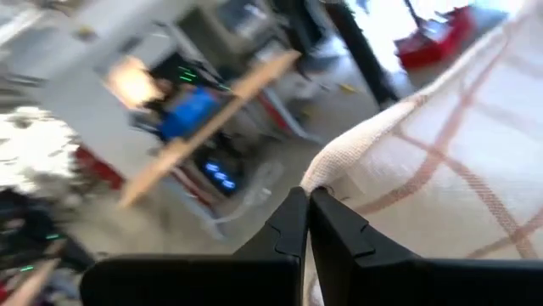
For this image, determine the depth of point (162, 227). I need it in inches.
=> 130.9 in
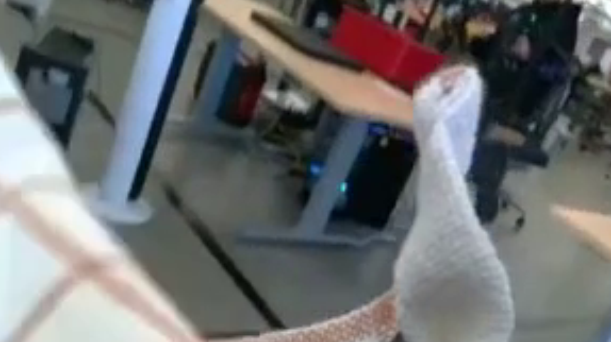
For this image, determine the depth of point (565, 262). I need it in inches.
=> 171.5 in
